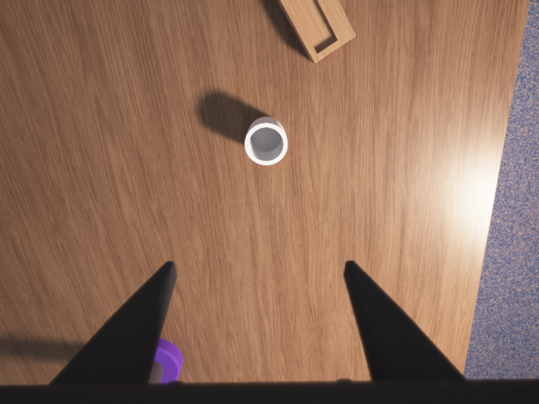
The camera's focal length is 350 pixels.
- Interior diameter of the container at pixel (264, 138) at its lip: 3.6 centimetres
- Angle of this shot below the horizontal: 66°
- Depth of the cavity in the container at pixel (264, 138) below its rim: 3.5 centimetres
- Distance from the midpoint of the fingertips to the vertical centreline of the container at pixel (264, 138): 1.9 centimetres
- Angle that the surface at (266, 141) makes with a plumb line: 90°
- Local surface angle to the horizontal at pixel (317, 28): 0°
